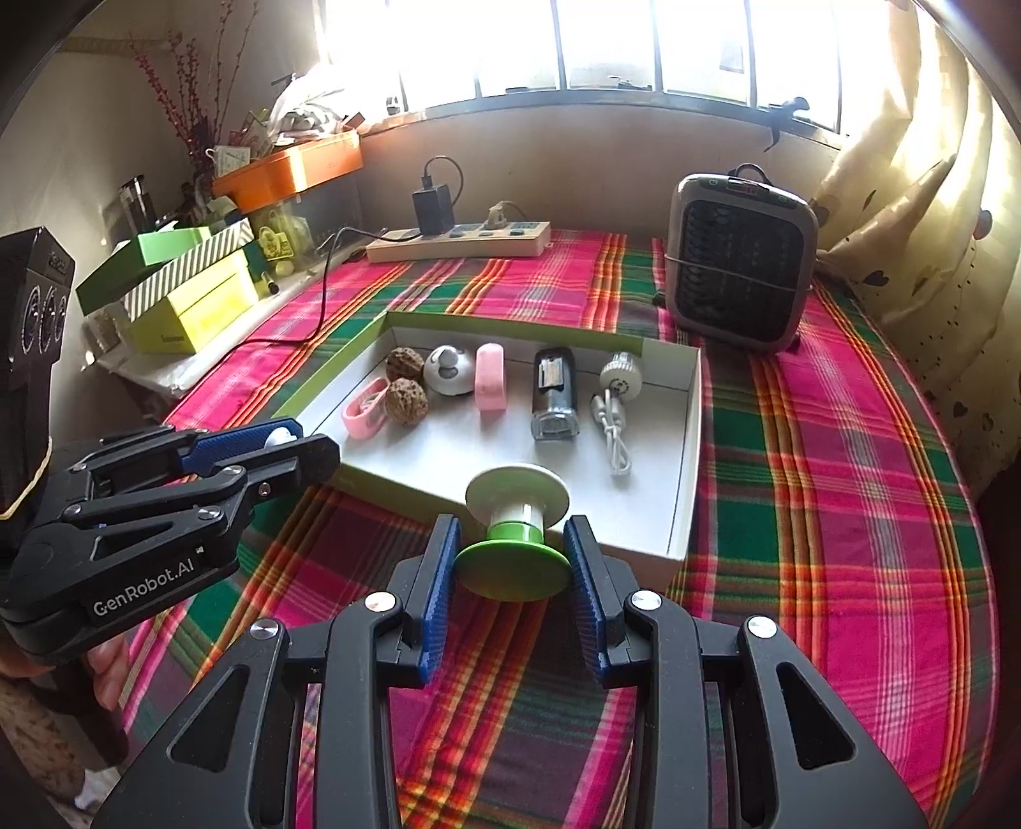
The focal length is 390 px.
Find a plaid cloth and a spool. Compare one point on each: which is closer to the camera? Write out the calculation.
Plaid cloth: at (834, 522), depth ~ 16.1 cm
Spool: at (519, 499), depth ~ 11.6 cm
Depths: 11.6 < 16.1
Closer: spool
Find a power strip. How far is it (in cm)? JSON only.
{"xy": [522, 237], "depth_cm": 43.1}
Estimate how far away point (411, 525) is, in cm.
19.9
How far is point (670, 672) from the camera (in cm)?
5.6
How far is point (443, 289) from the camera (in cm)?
39.8
